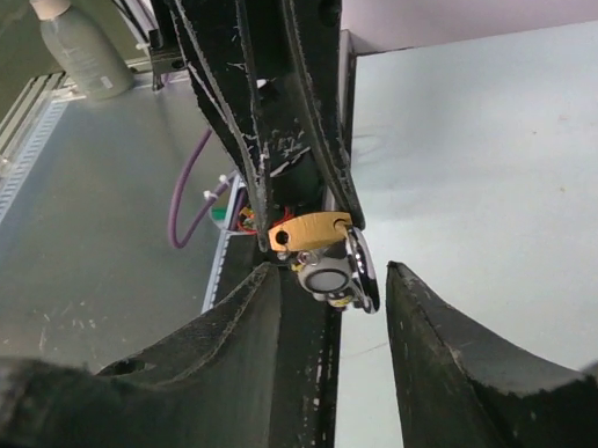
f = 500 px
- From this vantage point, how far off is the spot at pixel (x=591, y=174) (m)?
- About 0.476 m.
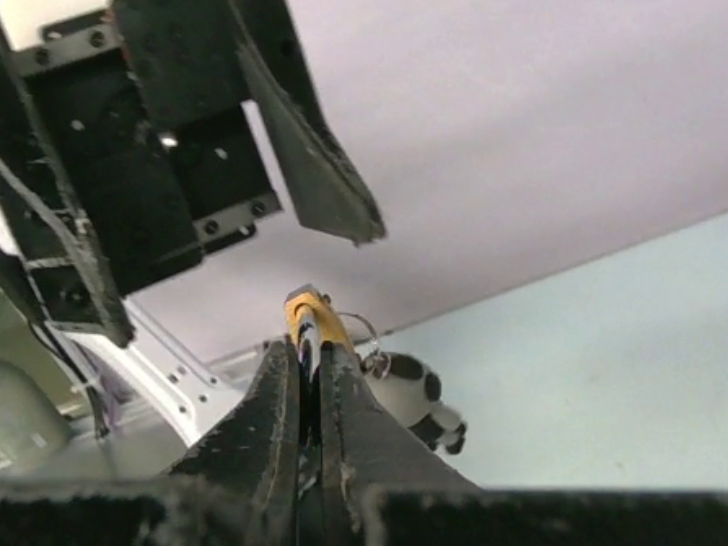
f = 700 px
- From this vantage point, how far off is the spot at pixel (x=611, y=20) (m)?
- About 0.744 m.
